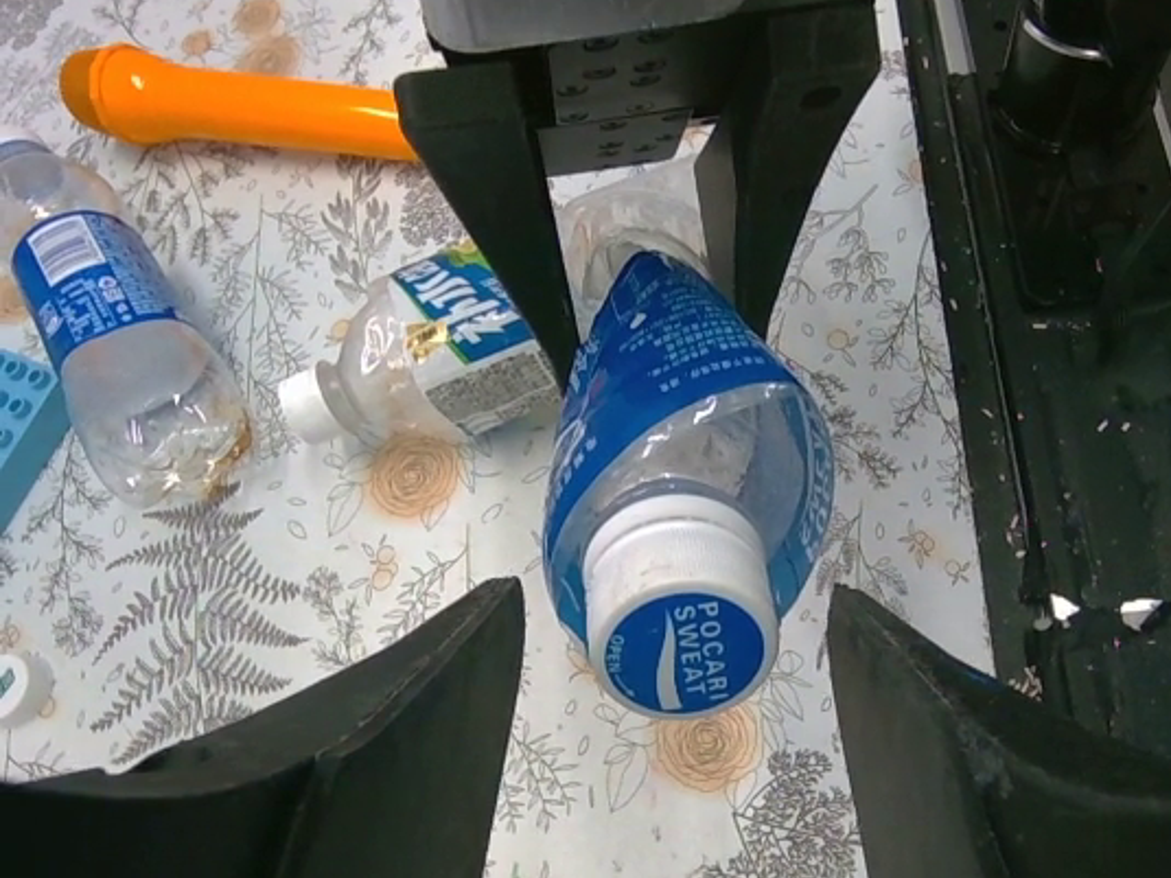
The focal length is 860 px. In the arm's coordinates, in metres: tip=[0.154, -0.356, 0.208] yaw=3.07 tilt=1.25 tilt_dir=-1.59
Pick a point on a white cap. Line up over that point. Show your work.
White cap: at (679, 601)
Going straight down, the gripper lands at: (675, 604)
Error right in the image ≈ 0.005 m
Error up in the image ≈ -0.006 m
Image right, in the arm's axes = (cos(yaw), sin(yaw)) = (cos(3.07), sin(3.07)) = (-0.997, 0.072)
Image up, in the arm's axes = (-sin(yaw), cos(yaw)) = (-0.072, -0.997)
Move = error right × image right + error up × image up = 0.005 × (-0.997, 0.072) + (-0.006) × (-0.072, -0.997) = (-0.005, 0.006) m
New position = tip + move = (0.154, -0.356) + (-0.005, 0.006) = (0.149, -0.350) m
Distance to move = √((-0.005)² + 0.006²) = 0.008 m
Already lined up (within 0.02 m)? 0.008 < 0.02, so yes
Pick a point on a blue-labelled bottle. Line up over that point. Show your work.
Blue-labelled bottle: at (688, 513)
Going straight down, the gripper lands at: (675, 604)
Error right in the image ≈ 0.005 m
Error up in the image ≈ 0.010 m
Image right, in the arm's axes = (cos(yaw), sin(yaw)) = (cos(3.07), sin(3.07)) = (-0.997, 0.072)
Image up, in the arm's axes = (-sin(yaw), cos(yaw)) = (-0.072, -0.997)
Move = error right × image right + error up × image up = 0.005 × (-0.997, 0.072) + 0.010 × (-0.072, -0.997) = (-0.006, -0.010) m
New position = tip + move = (0.154, -0.356) + (-0.006, -0.010) = (0.148, -0.366) m
Distance to move = √((-0.006)² + (-0.010)²) = 0.012 m
Already lined up (within 0.02 m)? 0.012 < 0.02, so yes
